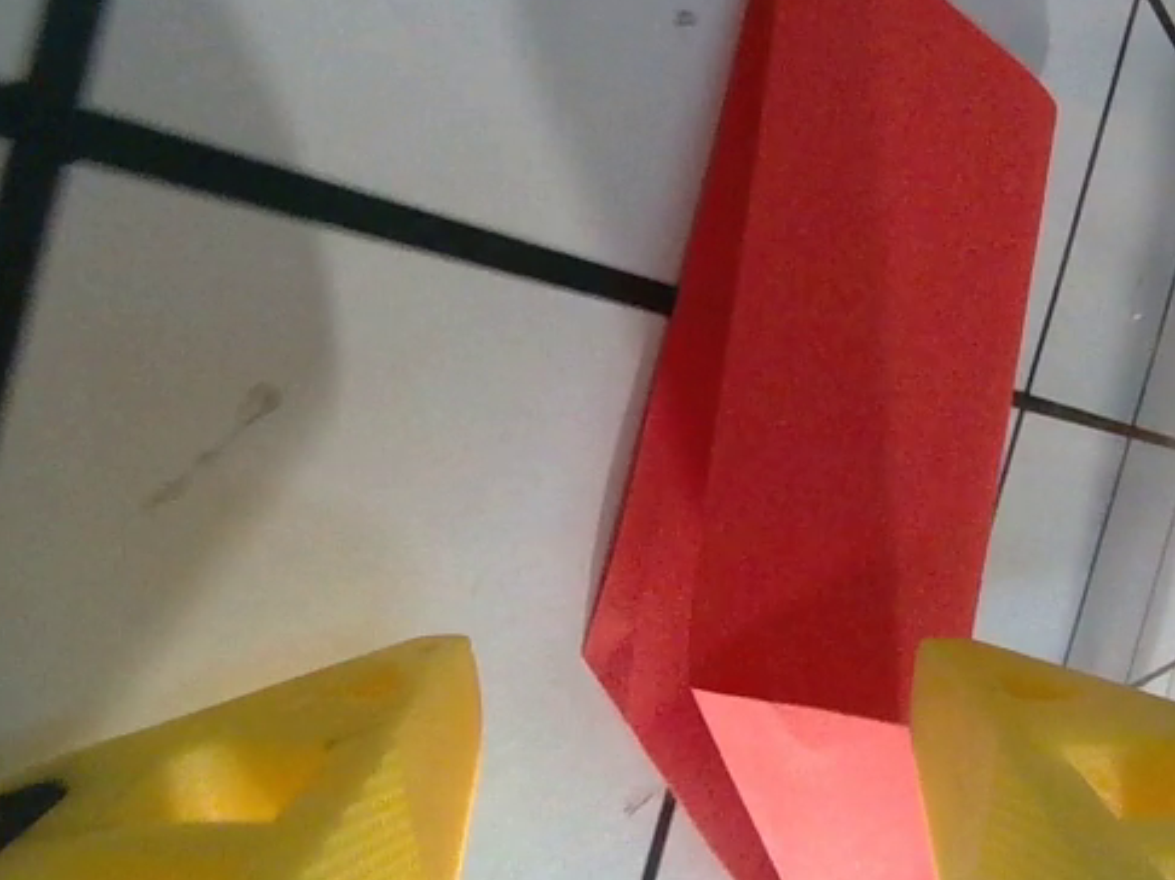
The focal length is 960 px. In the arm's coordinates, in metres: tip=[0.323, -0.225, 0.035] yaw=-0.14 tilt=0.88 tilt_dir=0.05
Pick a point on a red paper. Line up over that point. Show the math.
Red paper: at (808, 508)
Where the gripper would land: (520, 588)
Offset right in the image ≈ 0.042 m
Offset up in the image ≈ -0.003 m
Image right, in the arm's axes = (cos(yaw), sin(yaw)) = (cos(-0.14), sin(-0.14)) = (0.990, -0.140)
Image up, in the arm's axes = (-sin(yaw), cos(yaw)) = (0.140, 0.990)
Move = offset right × image right + offset up × image up = 0.042 × (0.990, -0.140) + (-0.003) × (0.140, 0.990) = (0.041, -0.009) m
Goal = tip + move = (0.323, -0.225) + (0.041, -0.009) = (0.364, -0.234) m
Length of the move = √(0.041² + (-0.009)²) = 0.042 m
Lined up already (within 0.02 m)? 0.042 ≥ 0.02, so no
